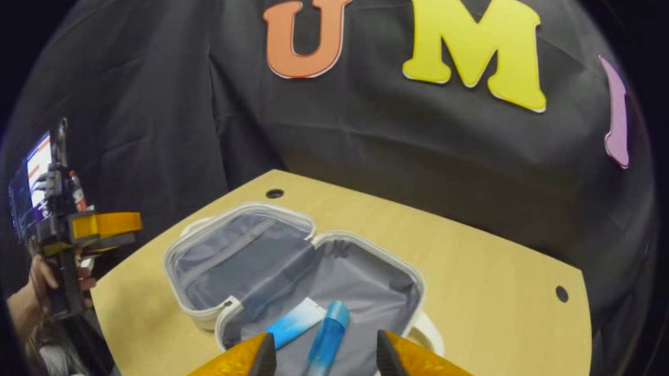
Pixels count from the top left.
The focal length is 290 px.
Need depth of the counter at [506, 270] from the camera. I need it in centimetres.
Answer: about 47.9 centimetres
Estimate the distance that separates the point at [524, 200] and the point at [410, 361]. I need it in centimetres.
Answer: about 66.8 centimetres
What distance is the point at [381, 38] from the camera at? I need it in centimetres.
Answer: about 58.2 centimetres
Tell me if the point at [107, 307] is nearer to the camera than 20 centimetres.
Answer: no
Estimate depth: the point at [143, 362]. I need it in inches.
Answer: about 10.9 inches
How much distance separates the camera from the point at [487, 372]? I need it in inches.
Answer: about 11.0 inches
